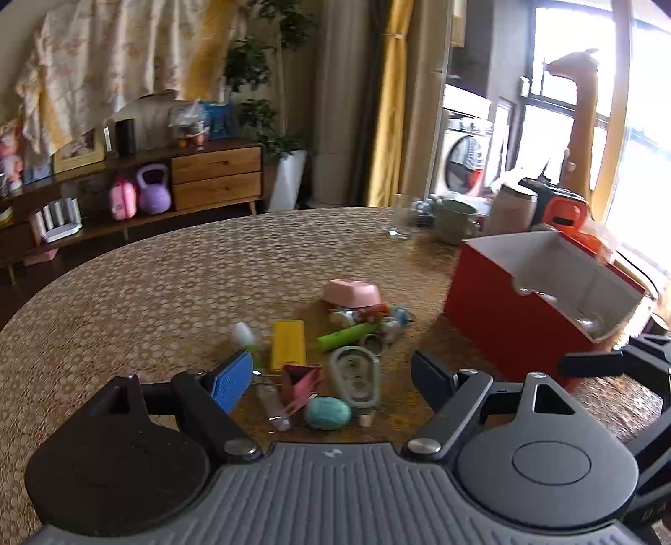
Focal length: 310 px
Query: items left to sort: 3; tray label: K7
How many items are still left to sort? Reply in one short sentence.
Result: There are 3 items left to sort.
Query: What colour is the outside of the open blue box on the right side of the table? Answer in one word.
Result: Red
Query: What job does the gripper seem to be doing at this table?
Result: It seems to be picking up or sorting a pile of small items on the table.
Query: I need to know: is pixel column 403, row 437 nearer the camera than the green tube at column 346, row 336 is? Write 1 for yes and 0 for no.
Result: 1
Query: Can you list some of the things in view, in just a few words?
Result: Gripper, small items, open box, kettlebell, plant, curtains, washing machine
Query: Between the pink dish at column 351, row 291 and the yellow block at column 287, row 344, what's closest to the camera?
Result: yellow block
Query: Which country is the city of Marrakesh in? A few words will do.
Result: Morocco, in North Africa
